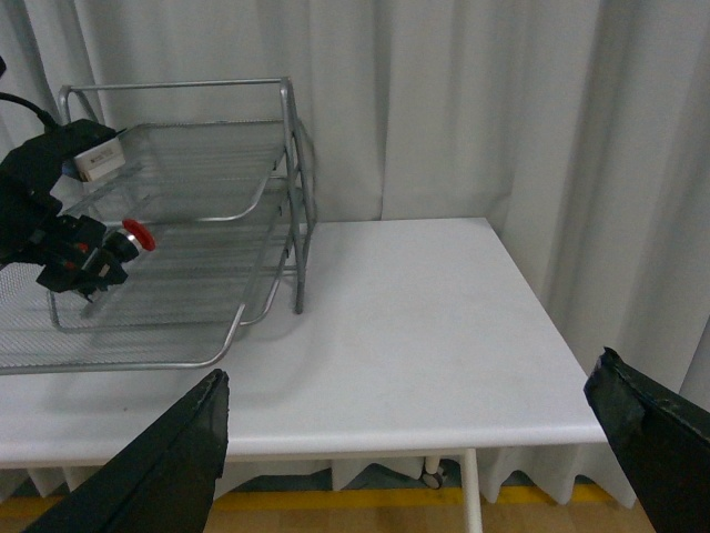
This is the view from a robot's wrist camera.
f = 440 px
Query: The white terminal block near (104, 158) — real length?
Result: It comes to about 39mm.
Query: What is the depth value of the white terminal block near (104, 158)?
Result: Close to 341mm.
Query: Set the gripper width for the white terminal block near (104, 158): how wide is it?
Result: Looks like 21mm.
